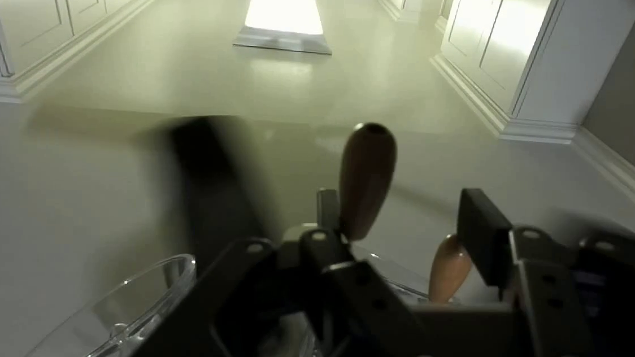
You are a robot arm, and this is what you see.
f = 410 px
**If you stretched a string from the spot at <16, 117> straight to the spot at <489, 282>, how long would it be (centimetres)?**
Roughly 161.9 centimetres in a straight line.

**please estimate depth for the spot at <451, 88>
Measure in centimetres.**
I'd say 213.4 centimetres.

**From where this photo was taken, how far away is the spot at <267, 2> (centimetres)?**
The spot at <267, 2> sits about 282.6 centimetres away.

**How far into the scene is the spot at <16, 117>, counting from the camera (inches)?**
Somewhere near 53.8 inches.

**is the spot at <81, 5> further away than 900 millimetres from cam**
Yes.

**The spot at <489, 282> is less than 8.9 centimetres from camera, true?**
No.

